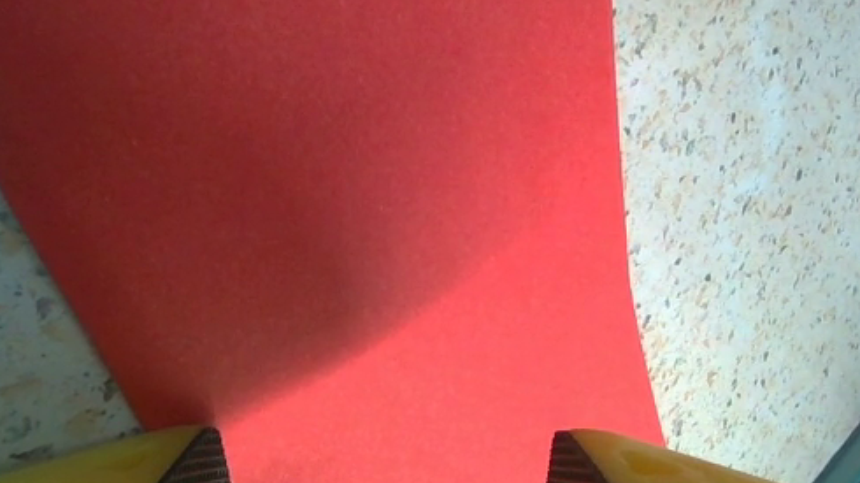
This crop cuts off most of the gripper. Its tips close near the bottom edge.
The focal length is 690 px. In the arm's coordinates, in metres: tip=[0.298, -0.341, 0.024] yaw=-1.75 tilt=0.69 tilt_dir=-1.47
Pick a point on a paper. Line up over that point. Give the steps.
Paper: at (339, 141)
Where the gripper would land: (325, 413)
Offset right in the image ~ 0.003 m
Offset up in the image ~ 0.041 m
Image right, in the arm's axes = (cos(yaw), sin(yaw)) = (cos(-1.75), sin(-1.75)) = (-0.178, -0.984)
Image up, in the arm's axes = (-sin(yaw), cos(yaw)) = (0.984, -0.178)
Move = offset right * image right + offset up * image up = 0.003 * (-0.178, -0.984) + 0.041 * (0.984, -0.178) = (0.040, -0.010) m
Goal = tip + move = (0.298, -0.341) + (0.040, -0.010) = (0.338, -0.351) m
Distance to move = sqrt(0.040**2 + (-0.010)**2) = 0.041 m
Lined up before the move (within 0.02 m)? 0.041 >= 0.02, so no
